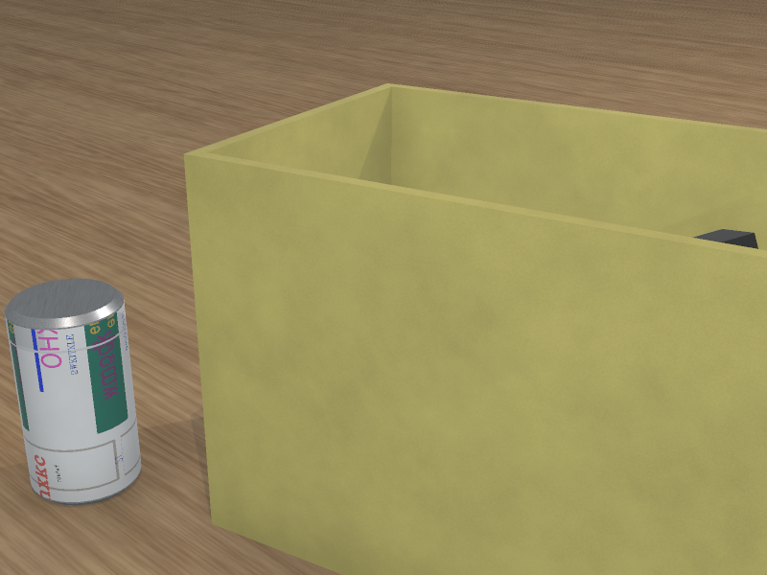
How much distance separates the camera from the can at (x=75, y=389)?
57.5cm
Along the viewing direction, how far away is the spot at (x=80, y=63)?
190.2cm
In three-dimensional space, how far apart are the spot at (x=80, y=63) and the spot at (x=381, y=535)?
158.4cm
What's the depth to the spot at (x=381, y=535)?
52.5cm
